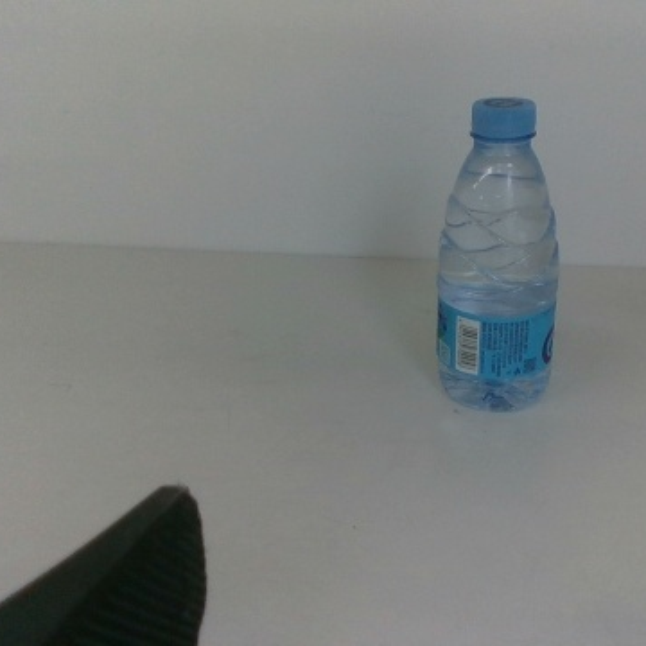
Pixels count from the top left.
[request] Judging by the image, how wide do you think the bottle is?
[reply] 2.4 inches
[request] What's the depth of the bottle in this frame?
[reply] 16.0 inches
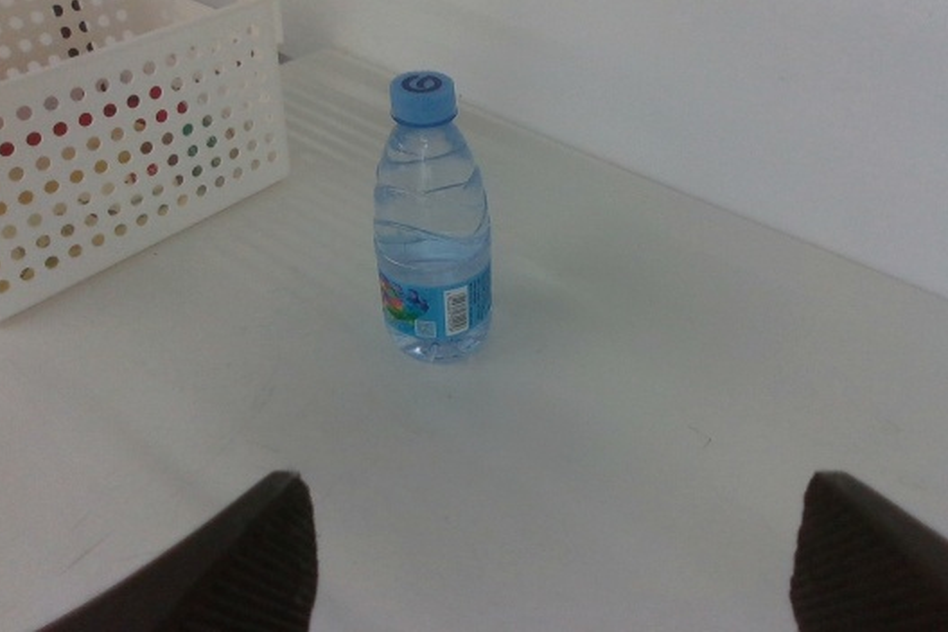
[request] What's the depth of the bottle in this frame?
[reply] 16.2 inches
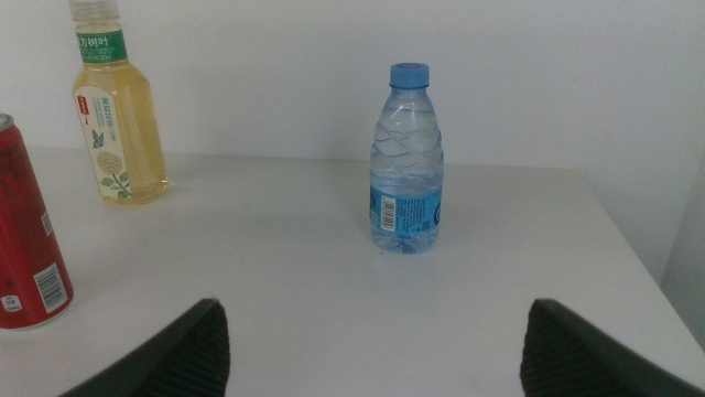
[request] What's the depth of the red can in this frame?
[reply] 14.0 inches
